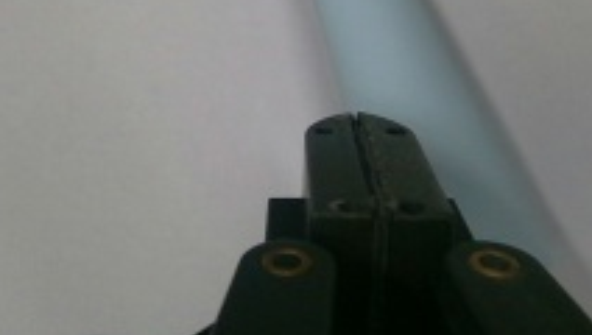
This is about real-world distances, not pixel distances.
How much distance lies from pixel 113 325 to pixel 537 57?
0.122 m

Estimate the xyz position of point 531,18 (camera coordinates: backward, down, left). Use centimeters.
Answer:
(-14.8, -3.7, -5.9)

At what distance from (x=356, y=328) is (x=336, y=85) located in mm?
85

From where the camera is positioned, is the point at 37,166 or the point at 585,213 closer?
the point at 585,213

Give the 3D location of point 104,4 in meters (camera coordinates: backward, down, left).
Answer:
(-0.167, -0.046, 0.054)

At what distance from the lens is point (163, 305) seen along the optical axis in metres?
0.149

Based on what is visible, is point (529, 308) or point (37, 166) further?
point (37, 166)

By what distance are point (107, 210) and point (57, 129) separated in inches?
1.07

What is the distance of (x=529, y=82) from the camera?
146mm

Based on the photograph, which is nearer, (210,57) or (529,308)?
(529,308)

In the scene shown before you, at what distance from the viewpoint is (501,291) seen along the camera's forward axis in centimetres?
6.7

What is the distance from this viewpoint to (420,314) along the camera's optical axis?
0.078 m

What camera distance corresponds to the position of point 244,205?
15.1 centimetres

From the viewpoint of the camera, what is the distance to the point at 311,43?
0.512 ft

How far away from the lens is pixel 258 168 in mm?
152

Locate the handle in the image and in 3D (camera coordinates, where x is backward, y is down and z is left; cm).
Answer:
[383,20], at (-13.0, -3.2, -1.9)

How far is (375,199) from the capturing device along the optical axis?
0.079 m

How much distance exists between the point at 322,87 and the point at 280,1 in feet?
0.089
